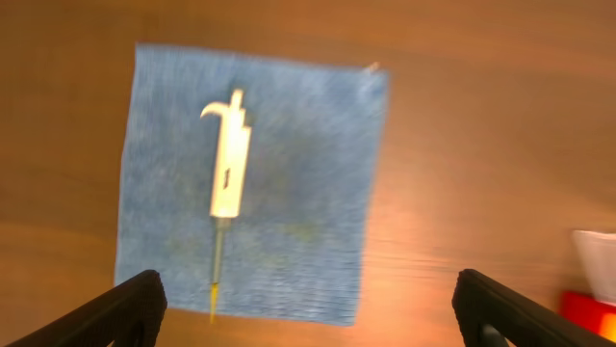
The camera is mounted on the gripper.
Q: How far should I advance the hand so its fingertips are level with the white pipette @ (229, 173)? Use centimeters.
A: 22.9 centimeters.
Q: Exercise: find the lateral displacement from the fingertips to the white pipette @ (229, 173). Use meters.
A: 0.093 meters left.
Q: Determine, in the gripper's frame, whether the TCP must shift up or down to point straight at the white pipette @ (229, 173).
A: Down.
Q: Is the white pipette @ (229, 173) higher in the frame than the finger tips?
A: Yes.
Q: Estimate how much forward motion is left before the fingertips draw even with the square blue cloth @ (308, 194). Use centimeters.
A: 24.6 centimeters.
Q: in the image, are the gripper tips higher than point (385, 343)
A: Yes.
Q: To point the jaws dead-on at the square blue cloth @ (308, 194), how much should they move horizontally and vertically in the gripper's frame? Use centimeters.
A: 0.7 centimeters left, 10.9 centimeters down.
